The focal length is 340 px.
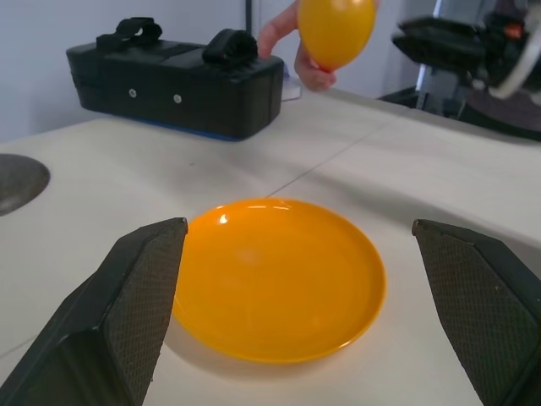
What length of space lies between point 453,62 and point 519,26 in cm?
5.2

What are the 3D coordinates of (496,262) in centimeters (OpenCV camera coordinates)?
(4.7, 1.3, 7.0)

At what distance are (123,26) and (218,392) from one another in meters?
0.648

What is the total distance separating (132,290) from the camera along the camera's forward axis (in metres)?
0.066

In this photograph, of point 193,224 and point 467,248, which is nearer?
point 467,248

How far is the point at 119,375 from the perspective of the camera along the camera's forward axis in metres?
0.061

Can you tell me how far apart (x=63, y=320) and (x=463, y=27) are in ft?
1.166

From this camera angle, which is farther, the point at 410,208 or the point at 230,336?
the point at 410,208

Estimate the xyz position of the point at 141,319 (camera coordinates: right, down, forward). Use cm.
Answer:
(-2.7, 2.4, 6.9)

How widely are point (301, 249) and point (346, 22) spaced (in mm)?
208

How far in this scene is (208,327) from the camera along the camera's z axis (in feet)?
0.821

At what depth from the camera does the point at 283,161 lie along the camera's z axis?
501 mm

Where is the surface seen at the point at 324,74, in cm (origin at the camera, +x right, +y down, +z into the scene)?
(5.1, -12.5, 33.0)

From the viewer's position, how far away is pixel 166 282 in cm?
8.4

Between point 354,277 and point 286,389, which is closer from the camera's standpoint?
point 286,389

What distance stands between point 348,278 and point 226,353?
0.417ft

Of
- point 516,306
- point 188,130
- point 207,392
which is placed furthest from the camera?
point 188,130

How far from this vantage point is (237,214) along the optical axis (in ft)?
1.197

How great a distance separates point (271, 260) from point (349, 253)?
75 mm

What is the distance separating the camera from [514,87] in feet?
0.907

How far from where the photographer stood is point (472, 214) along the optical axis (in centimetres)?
40.3

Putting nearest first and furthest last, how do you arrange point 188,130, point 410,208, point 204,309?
1. point 204,309
2. point 410,208
3. point 188,130

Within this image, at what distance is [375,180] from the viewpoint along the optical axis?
465mm
